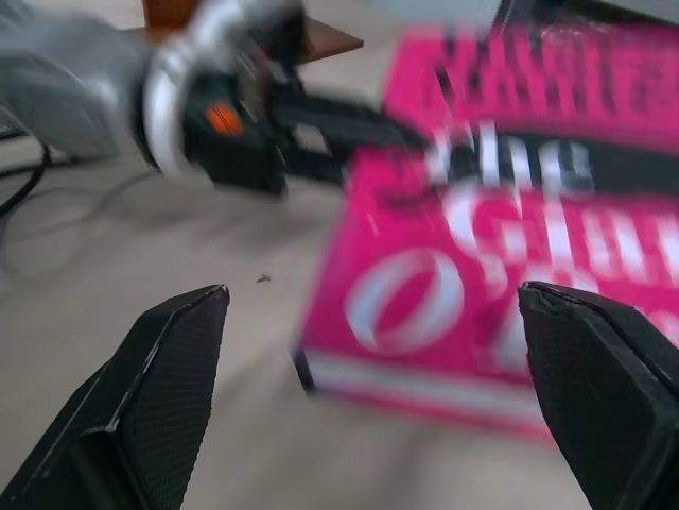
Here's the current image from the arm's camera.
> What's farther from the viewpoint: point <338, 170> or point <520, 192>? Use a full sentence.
Looking at point <338, 170> and point <520, 192>, the one further back is point <338, 170>.
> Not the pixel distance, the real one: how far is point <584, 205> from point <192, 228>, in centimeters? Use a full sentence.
Measured in 3D, the distance from point <584, 205> to point <192, 228> is 21.9 centimeters.
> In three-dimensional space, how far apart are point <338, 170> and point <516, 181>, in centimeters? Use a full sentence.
The direct distance between point <338, 170> and point <516, 181> works out to 8.2 centimeters.
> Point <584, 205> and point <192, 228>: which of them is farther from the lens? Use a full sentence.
Between point <584, 205> and point <192, 228>, the one lying at greater depth is point <192, 228>.
